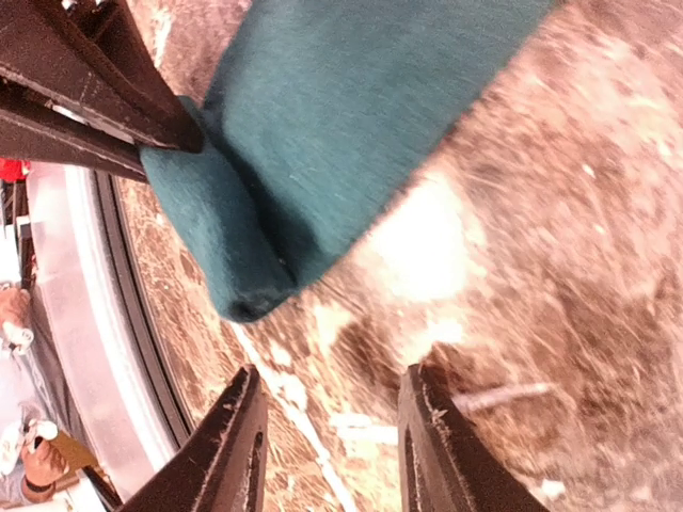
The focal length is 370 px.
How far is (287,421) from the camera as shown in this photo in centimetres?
12.7

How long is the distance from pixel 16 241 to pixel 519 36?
0.947m

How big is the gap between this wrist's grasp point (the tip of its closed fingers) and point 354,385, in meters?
0.026

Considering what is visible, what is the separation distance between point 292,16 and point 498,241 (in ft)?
0.274

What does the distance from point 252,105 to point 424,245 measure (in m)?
0.068

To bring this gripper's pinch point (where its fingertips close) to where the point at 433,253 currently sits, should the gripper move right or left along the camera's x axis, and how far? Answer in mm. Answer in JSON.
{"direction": "right", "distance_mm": 23}

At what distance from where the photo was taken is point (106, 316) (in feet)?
0.790

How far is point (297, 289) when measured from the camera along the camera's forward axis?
0.109 metres

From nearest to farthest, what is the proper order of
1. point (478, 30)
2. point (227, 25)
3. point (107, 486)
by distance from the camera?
point (478, 30) → point (227, 25) → point (107, 486)

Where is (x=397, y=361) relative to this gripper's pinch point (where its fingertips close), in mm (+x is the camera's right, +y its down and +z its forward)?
(17, -2, 13)

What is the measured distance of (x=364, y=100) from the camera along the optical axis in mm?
84

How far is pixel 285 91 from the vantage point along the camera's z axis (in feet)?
0.319

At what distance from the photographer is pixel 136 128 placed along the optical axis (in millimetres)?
91

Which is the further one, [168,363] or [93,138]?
[168,363]

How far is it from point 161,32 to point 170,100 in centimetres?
7.8

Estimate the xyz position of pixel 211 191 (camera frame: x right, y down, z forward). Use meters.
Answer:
(-0.033, -0.018, 0.098)

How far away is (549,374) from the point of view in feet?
0.226

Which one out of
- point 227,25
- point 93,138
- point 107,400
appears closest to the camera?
point 93,138

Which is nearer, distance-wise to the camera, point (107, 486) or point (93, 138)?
point (93, 138)

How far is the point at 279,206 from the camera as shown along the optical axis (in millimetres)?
105

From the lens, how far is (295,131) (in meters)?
0.097

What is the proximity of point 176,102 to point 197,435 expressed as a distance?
10.2 centimetres

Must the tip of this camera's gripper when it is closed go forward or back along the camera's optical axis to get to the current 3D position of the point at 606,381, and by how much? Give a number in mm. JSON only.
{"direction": "back", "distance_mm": 20}

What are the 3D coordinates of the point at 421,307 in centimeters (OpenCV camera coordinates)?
(2.2, 1.2, 8.7)

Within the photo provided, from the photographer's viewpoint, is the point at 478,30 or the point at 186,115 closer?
the point at 478,30

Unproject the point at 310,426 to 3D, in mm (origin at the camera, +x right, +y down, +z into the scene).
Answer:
(-7, 60, 120)

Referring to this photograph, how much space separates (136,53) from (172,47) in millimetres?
50
